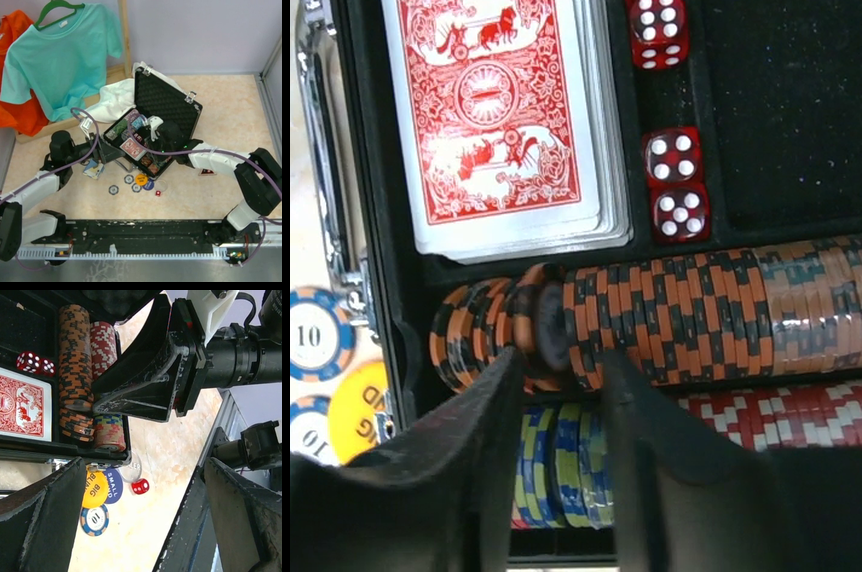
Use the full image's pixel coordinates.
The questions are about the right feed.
How far is it from the fingertips to the red card deck at column 496, row 113, in centimetres? A rough figure will do. Return JSON.
Answer: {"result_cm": 8}
